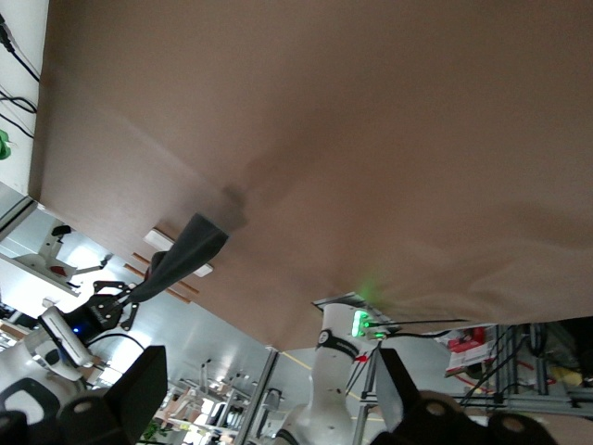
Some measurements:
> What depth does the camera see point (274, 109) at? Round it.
65 cm
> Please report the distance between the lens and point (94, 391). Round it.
14 cm
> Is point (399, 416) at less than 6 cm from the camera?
no
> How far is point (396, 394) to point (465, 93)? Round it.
51 cm
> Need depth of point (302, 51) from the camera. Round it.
54 cm
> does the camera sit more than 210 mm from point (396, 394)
no
